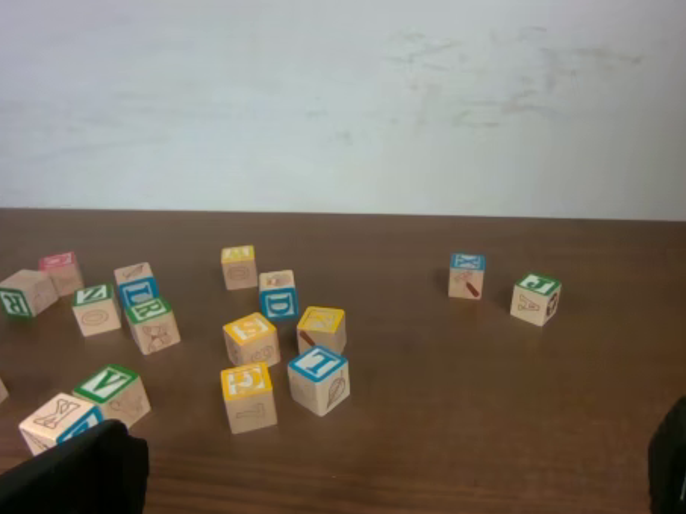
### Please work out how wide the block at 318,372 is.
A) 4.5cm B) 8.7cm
A)

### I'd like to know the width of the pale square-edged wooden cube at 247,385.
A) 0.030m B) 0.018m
A)

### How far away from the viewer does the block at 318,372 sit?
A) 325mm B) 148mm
A)

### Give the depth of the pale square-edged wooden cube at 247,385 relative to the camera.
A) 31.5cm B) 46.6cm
A)

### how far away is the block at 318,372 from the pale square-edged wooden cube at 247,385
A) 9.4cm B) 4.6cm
B)

